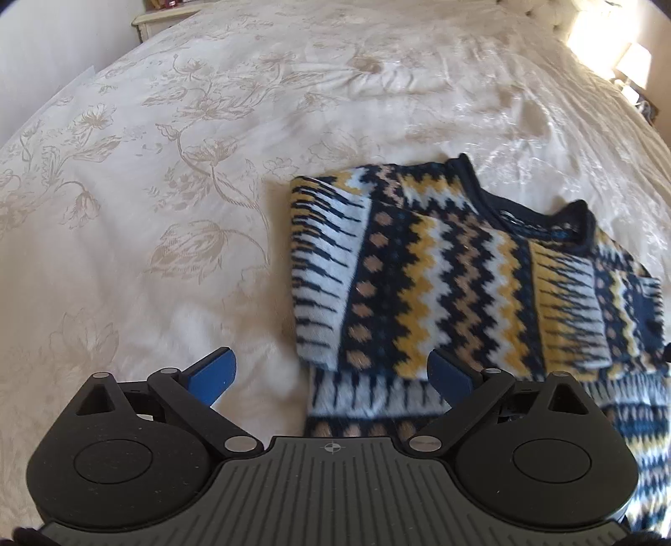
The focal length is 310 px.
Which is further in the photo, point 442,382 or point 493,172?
point 493,172

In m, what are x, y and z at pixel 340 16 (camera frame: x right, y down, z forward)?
(0.019, -0.609, 0.529)

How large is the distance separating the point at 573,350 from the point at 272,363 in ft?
0.712

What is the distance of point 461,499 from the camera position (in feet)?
0.141

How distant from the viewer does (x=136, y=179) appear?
224mm

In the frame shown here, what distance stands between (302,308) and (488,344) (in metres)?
0.120

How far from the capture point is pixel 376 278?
0.201 m

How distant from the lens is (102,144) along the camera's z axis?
0.238 meters

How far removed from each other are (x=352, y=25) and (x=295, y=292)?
620 millimetres

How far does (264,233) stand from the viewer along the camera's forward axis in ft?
0.702

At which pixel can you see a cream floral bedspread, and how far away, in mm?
(167, 167), 234 mm

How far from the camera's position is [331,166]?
0.251m

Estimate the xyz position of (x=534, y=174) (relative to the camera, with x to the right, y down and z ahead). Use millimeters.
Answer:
(232, -122, 288)

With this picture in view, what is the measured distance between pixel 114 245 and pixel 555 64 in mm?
1259

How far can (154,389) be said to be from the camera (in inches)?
3.06

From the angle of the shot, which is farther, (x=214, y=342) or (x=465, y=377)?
(x=214, y=342)

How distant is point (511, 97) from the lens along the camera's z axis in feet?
1.317

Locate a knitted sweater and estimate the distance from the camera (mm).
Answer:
(440,273), 202 mm

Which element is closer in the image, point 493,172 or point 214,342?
point 214,342

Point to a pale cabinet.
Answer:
(154, 21)
